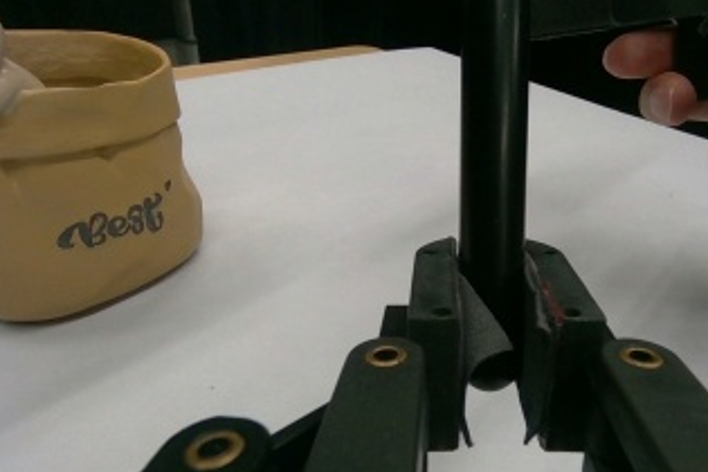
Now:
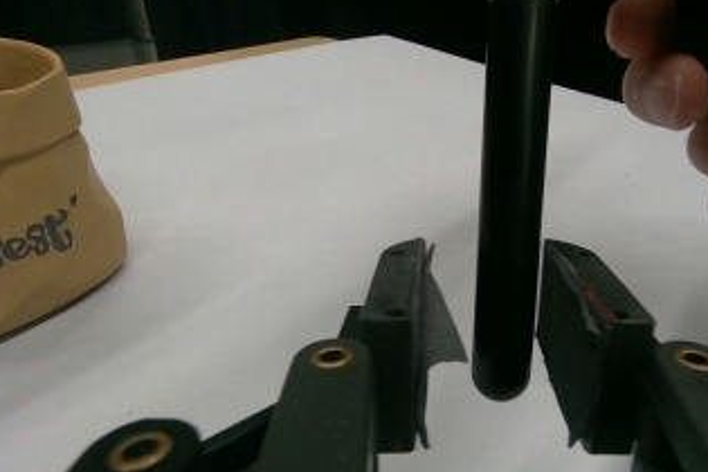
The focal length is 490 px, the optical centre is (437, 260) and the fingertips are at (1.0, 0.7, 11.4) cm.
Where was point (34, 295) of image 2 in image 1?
[126, 271]
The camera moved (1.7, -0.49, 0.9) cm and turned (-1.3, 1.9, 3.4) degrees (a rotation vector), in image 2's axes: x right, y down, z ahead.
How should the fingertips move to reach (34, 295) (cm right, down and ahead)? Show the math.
Match in image 1: (126, 271)
Lens distortion: small
Corrected for the turn = (126, 271) rotated by (1.3, -1.9, -3.4) degrees = (104, 279)
Shift in x = 104 − 34 = 70 px
Pixels from centre = 104 − 437 = -333 px
Depth = (focal length × move right − pixels from centre × move ahead) ÷ shift = (490 × 1.7 − (-333) × 0.9) ÷ 70 = (833 − (-299.7)) ÷ 70 = 1132.7 ÷ 70 = 16.2 cm
Right of the camera ≈ -13.5 cm
Down from the camera ≈ 1.2 cm
From the fingertips = (right, down, depth) − fingertips = (-13.5, 1.2, 16.2) − (1.0, 0.7, 11.4) = (-14.5, 0.5, 4.8) cm
If I closed now, would that point be between the fingertips? no
